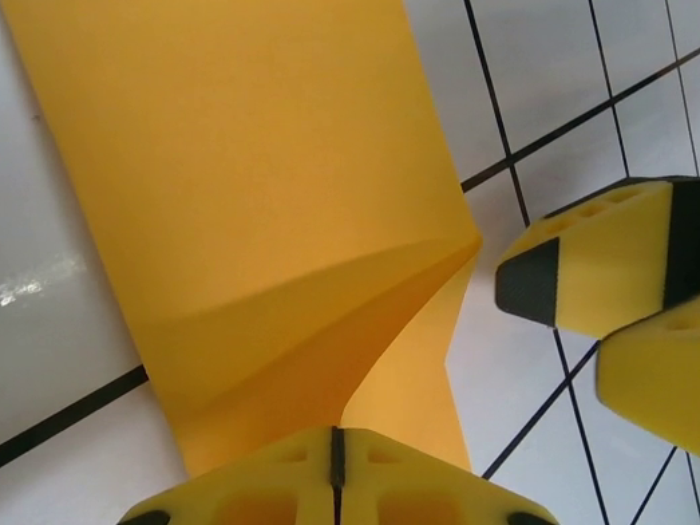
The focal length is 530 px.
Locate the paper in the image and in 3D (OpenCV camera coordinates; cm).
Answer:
(238, 166), at (-2.7, -2.4, 13.0)

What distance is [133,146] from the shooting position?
4.46 inches

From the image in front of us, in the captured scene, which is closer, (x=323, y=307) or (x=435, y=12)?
(x=323, y=307)

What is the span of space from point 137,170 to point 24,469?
6.4 centimetres

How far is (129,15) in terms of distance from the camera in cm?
11.3

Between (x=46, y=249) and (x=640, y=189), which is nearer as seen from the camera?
(x=46, y=249)

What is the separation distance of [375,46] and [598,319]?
0.11 metres

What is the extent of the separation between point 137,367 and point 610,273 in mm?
140

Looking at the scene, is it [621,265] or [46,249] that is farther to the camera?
[621,265]

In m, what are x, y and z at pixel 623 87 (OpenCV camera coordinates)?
(0.141, -0.090, 0.277)

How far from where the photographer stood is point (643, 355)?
10.1 cm

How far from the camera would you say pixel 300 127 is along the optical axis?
5.62 inches

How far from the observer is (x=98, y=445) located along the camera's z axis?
109 millimetres

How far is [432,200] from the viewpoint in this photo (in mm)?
178

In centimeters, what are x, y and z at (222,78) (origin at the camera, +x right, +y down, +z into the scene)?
(-3.1, -4.5, 12.8)

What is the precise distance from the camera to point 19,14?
100 mm

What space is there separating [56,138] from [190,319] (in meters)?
0.05

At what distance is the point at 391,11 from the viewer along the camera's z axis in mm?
168
